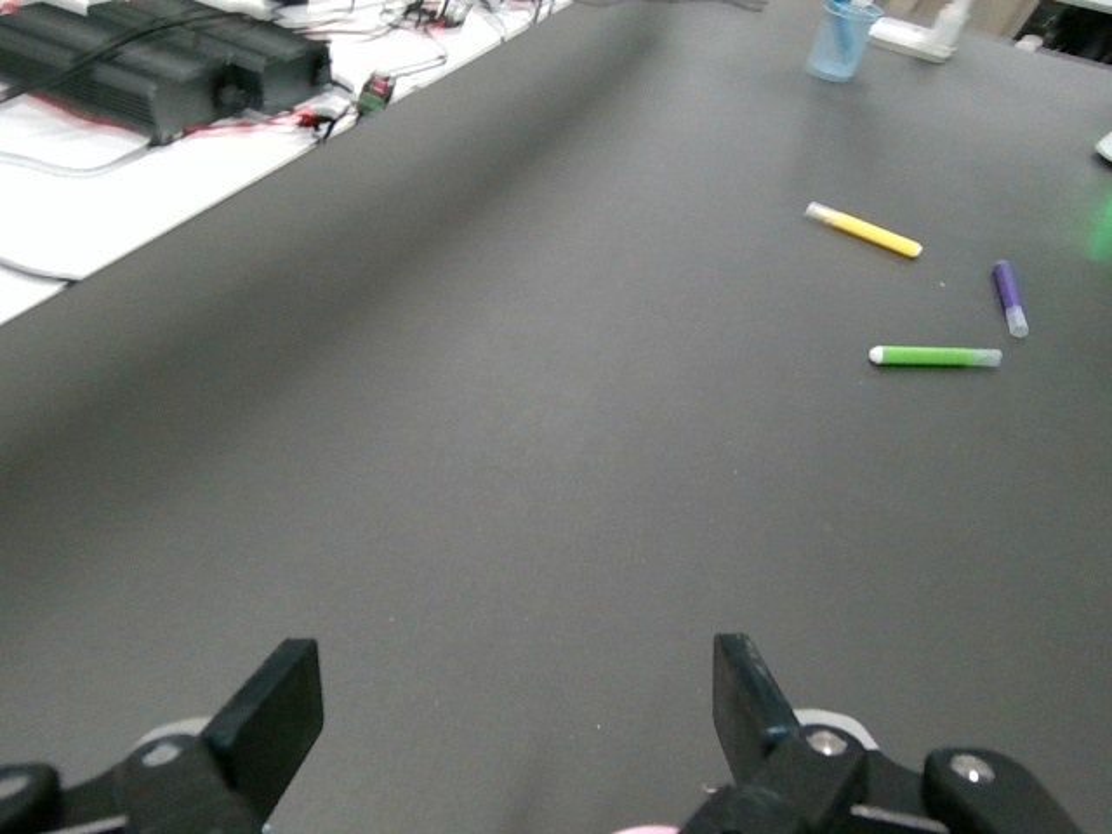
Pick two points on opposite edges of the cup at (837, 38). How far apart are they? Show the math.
Actual size ≈ 8.1 cm
Endpoints: (818, 32), (864, 47)
Size in the image = √((864 − 818)² + (47 − 32)²) = 48 px
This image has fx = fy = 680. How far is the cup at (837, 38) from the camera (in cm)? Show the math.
Distance = focal length × actual size ÷ size in the image = 680 × 8.1 ÷ 48 = 114.8 cm
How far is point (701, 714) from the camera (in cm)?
36.2
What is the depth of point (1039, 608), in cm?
44.3
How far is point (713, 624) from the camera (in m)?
0.400
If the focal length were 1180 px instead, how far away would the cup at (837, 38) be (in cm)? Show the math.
Distance = focal length × actual size ÷ size in the image = 1180 × 8.1 ÷ 48 = 199.1 cm
